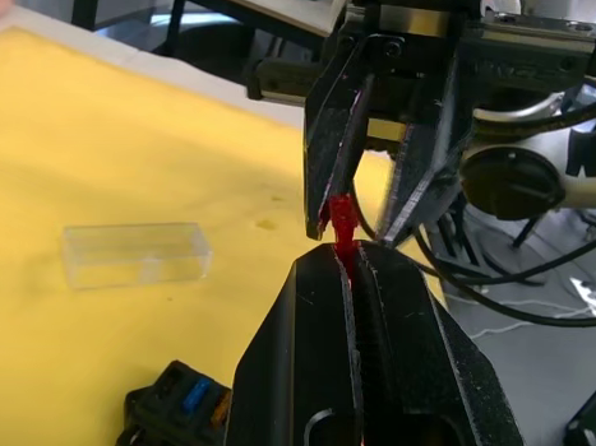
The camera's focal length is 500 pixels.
i need the depth for point (26,32)
Reply in plain English.
The camera is 57.3 cm from point (26,32).
Which sits in front relative to the camera, point (345,91) or point (83,47)? Reply in plain English.
The closer one is point (345,91).
If you stretched a string from point (351,63) straight to point (13,24), how long would it be? Reply in plain English.
About 59.5 cm, straight-line.
What's the depth of point (351,63) in this frame? Reply in plain English.
Somewhere near 14.2 cm.
How far does point (37,307) lie from the point of view of this shot? Reply in plain English.
Estimated at 27.7 cm.
Can you tell how far point (13,24) is from the camera? Reply in plain English.
Close to 58.0 cm.
What depth would a depth sensor at the camera report for point (377,317)? Reply in plain English.
About 7.0 cm from the camera.
Between point (345,91) and point (377,317), how far is it? Reply in plain English.
About 8.1 cm, straight-line.
